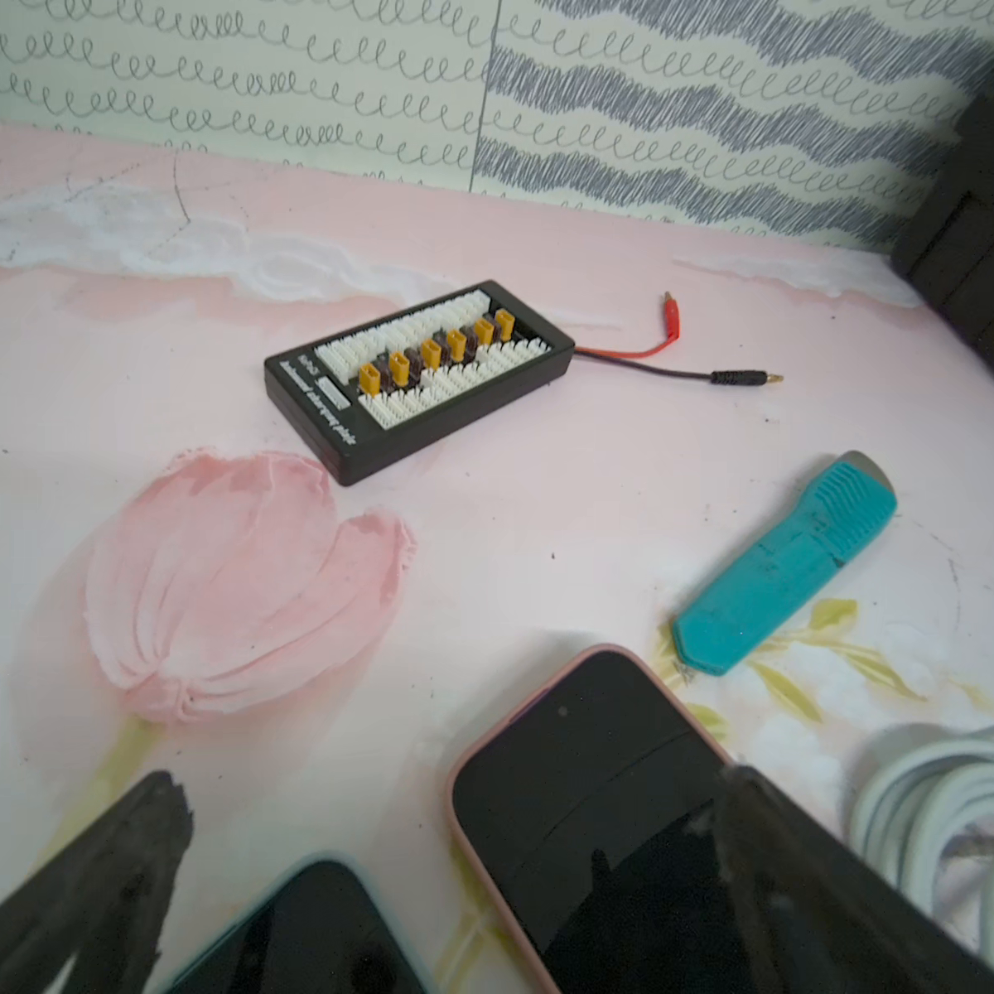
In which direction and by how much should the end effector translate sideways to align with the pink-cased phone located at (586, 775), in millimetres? right: 39
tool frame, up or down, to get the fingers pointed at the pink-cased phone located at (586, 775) down
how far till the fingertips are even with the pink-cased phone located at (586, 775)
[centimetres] 4.5
